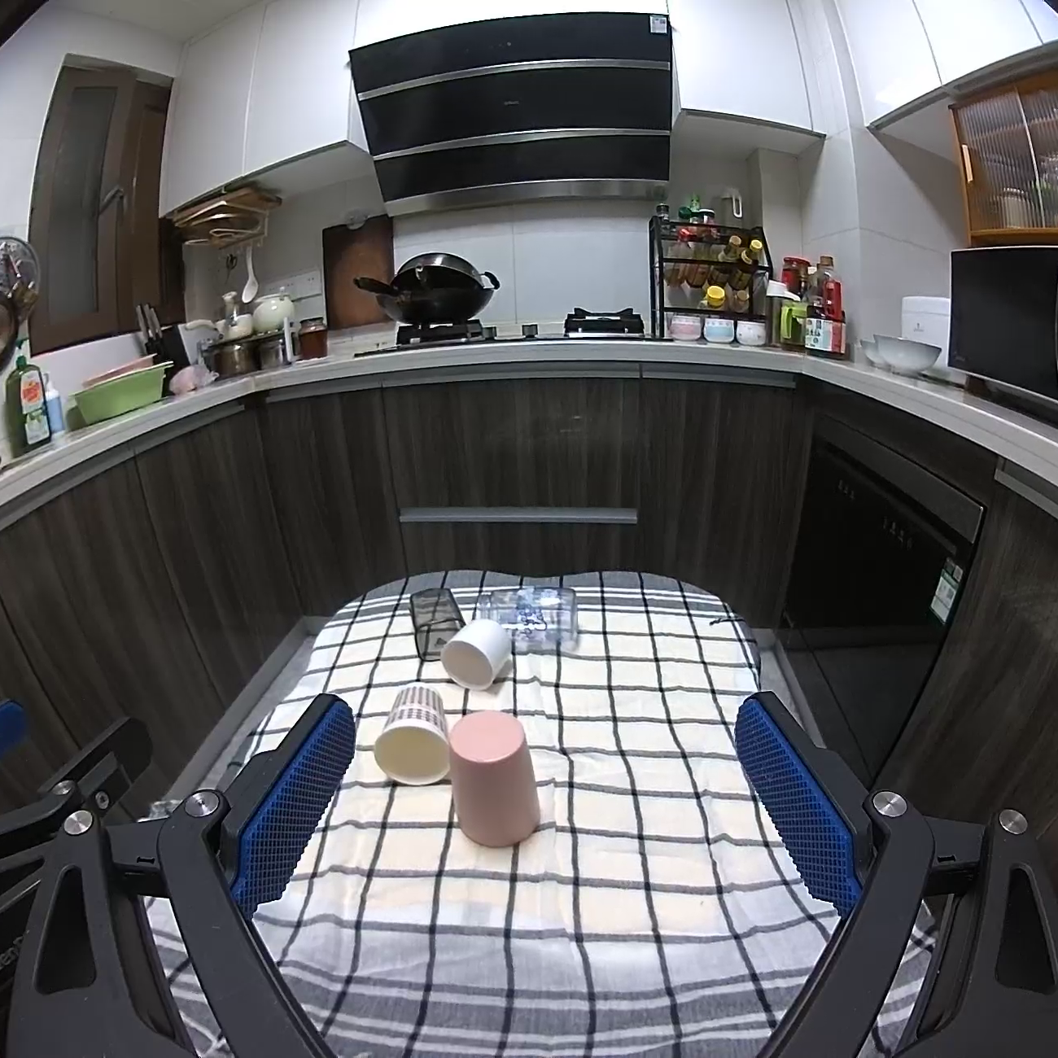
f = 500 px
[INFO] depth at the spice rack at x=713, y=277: 124.6 centimeters
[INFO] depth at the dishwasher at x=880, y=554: 72.6 centimeters
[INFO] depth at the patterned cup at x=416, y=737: 42.1 centimeters
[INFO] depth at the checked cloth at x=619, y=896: 32.7 centimeters
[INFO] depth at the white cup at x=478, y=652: 54.0 centimeters
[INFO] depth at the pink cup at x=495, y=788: 34.8 centimeters
